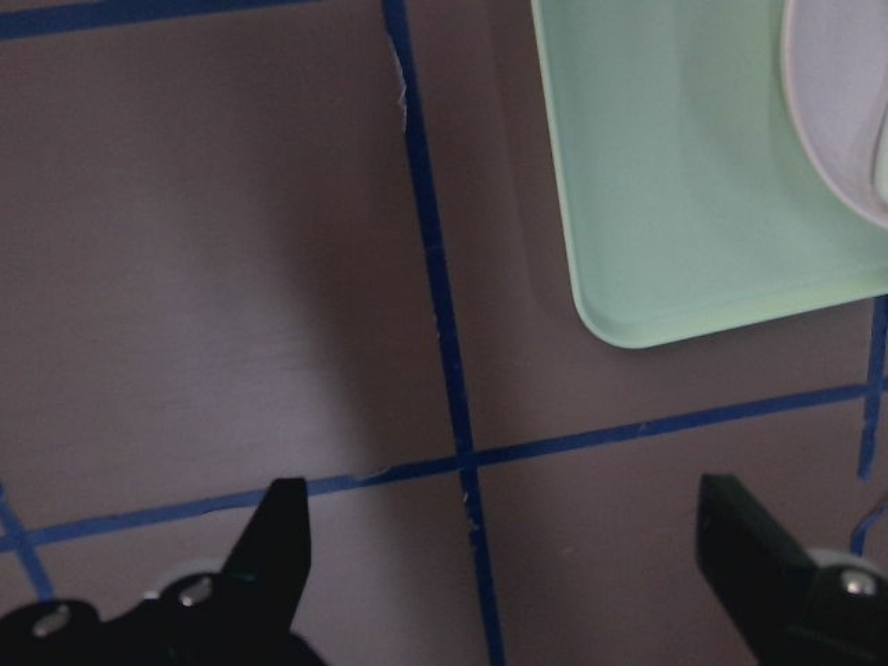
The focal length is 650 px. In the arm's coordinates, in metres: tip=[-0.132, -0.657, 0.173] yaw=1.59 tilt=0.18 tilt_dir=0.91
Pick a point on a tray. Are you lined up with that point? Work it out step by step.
Tray: pixel (704, 228)
Spot straight below the gripper: (438, 303)
Offset right in the image ≈ 0.134 m
Offset up in the image ≈ 0.032 m
Image right, in the arm's axes = (cos(yaw), sin(yaw)) = (cos(1.59), sin(1.59)) = (-0.019, 1.000)
Image up, in the arm's axes = (-sin(yaw), cos(yaw)) = (-1.000, -0.019)
Move = offset right × image right + offset up × image up = 0.134 × (-0.019, 1.000) + 0.032 × (-1.000, -0.019) = (-0.035, 0.133) m
Target = tip + move = (-0.132, -0.657) + (-0.035, 0.133) = (-0.167, -0.524) m
Distance to move = √((-0.035)² + 0.133²) = 0.138 m
Lined up (within 0.02 m)? 0.138 ≥ 0.02, so no
